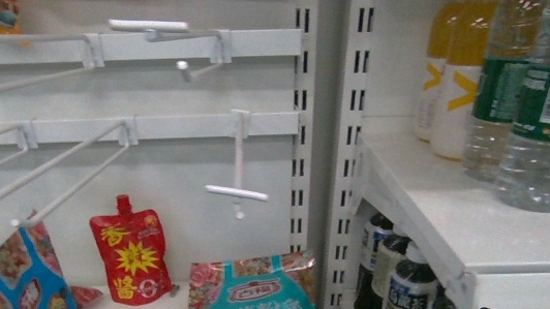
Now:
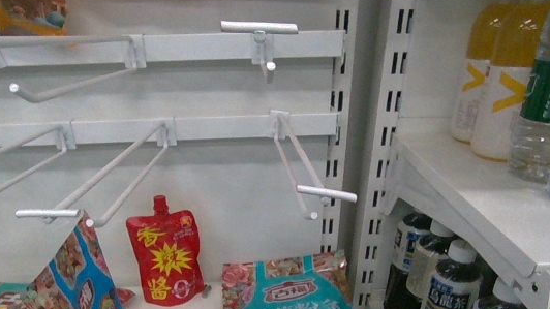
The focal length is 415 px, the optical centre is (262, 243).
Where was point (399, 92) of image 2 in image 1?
[363, 91]
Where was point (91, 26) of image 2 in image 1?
[48, 24]
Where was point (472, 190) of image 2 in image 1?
[423, 191]
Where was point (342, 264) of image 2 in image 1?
[311, 263]
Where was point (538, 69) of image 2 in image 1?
[486, 68]
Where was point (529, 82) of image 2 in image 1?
[479, 81]
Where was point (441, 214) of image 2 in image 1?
[395, 215]
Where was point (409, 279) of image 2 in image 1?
[374, 279]
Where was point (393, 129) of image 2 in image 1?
[358, 128]
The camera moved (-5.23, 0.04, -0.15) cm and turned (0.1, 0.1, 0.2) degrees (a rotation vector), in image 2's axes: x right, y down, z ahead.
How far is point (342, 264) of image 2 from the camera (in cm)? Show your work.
In image 1: (311, 263)
Lens distortion: small
Without the rotation = (311, 263) rotated by (-0.1, -0.1, -0.2) degrees = (310, 264)
Parallax in x = 310 − 342 = -32 px
Pixels from centre = 310 − 262 = 48 px
Depth = (focal length × move right − pixels from centre × move ahead) ÷ parallax = (415 × (-5.23) − 48 × (-0.15)) ÷ (-32) = (-2170.45 − (-7.2)) ÷ (-32) = -2163.25 ÷ (-32) = 67.6 cm
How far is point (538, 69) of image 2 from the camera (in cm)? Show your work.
In image 1: (486, 68)
Lens distortion: small
Without the rotation = (486, 68) rotated by (-0.1, -0.1, -0.2) degrees = (484, 68)
Parallax in x = 484 − 538 = -54 px
Pixels from centre = 484 − 262 = 222 px
Depth = (focal length × move right − pixels from centre × move ahead) ÷ parallax = (415 × (-5.23) − 222 × (-0.15)) ÷ (-54) = (-2170.45 − (-33.3)) ÷ (-54) = -2137.15 ÷ (-54) = 39.6 cm
